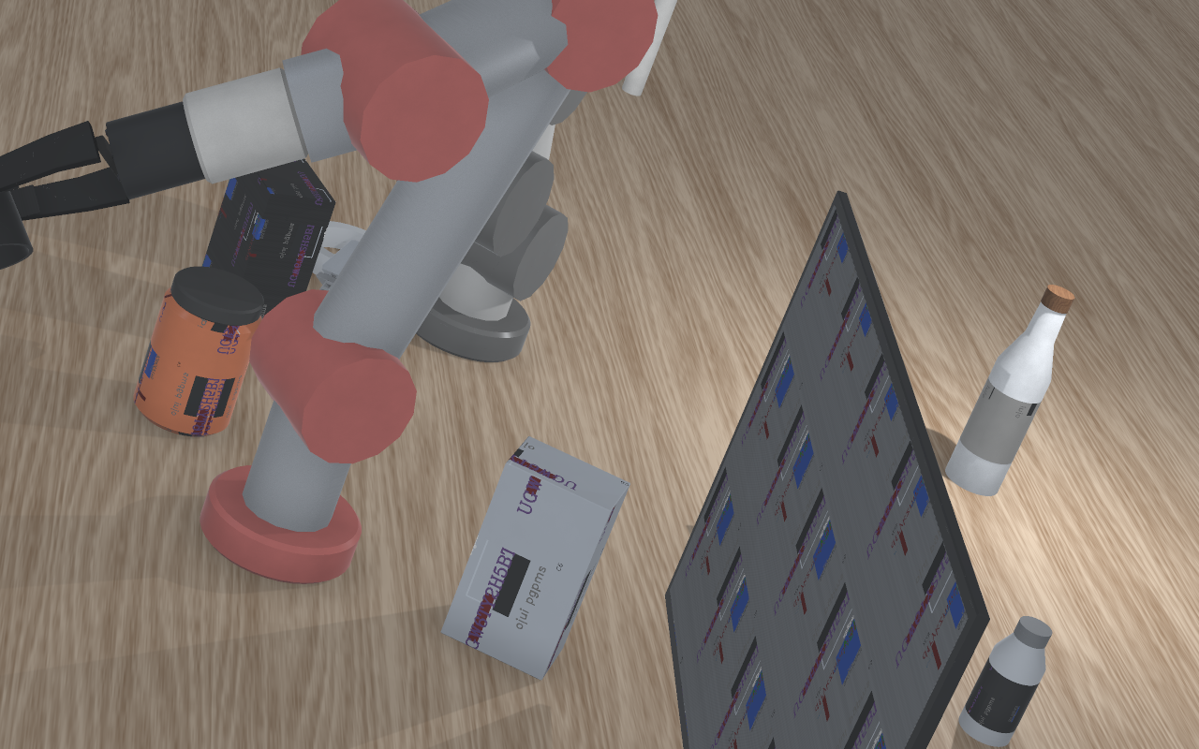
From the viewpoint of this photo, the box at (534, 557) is 2.0 m away.
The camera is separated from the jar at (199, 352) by 2.1 m.
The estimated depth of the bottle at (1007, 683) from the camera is 2.2 m.
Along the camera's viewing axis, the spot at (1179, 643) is 2.5 m out.
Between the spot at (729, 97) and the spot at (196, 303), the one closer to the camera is the spot at (196, 303).
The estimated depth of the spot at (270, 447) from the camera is 2.0 m.
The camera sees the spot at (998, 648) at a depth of 2.2 m.
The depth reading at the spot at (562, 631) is 2.0 m.
